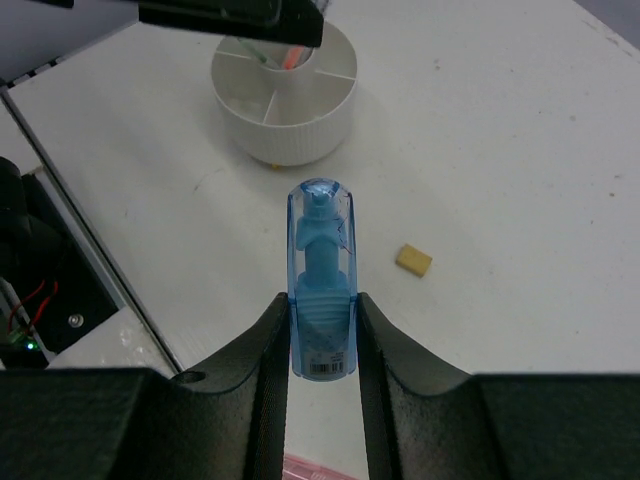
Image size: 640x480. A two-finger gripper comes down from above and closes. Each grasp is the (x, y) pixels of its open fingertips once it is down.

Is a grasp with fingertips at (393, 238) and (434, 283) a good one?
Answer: Yes

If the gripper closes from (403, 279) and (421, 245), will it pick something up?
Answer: Yes

